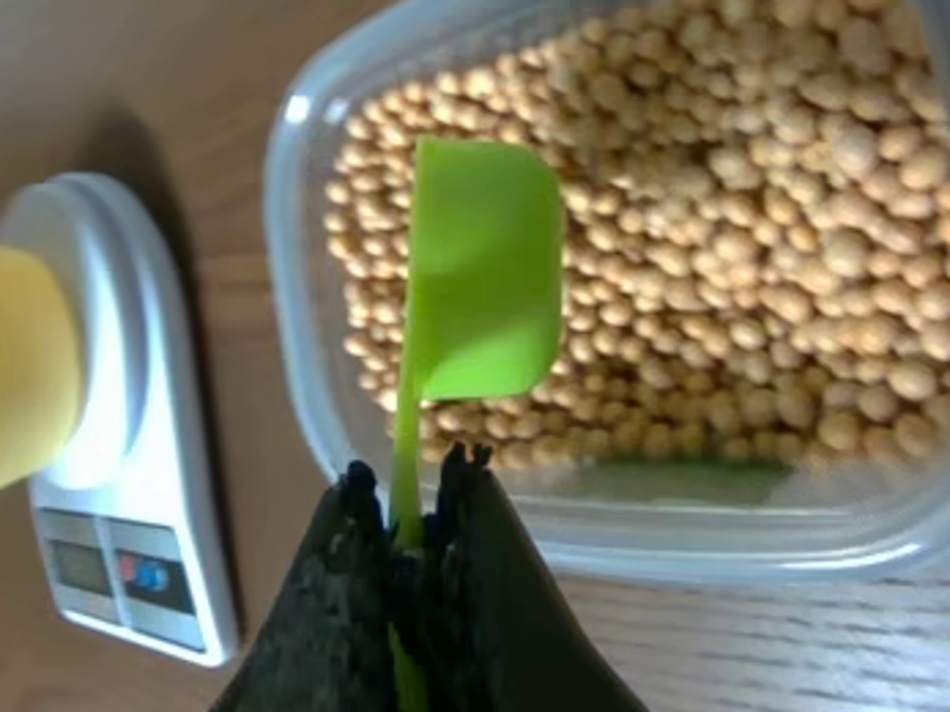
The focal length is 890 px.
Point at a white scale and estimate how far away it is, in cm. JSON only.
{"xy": [124, 510], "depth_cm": 39.5}
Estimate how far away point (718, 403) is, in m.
0.171
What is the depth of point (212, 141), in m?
0.372
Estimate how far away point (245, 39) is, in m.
0.353
